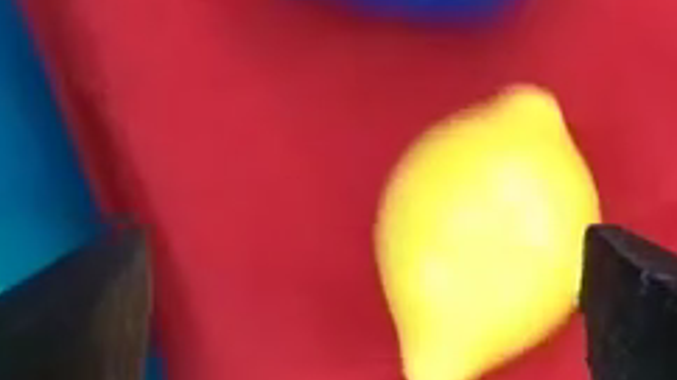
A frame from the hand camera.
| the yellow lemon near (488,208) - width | 4.3 centimeters. |
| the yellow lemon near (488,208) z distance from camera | 16.4 centimeters. |
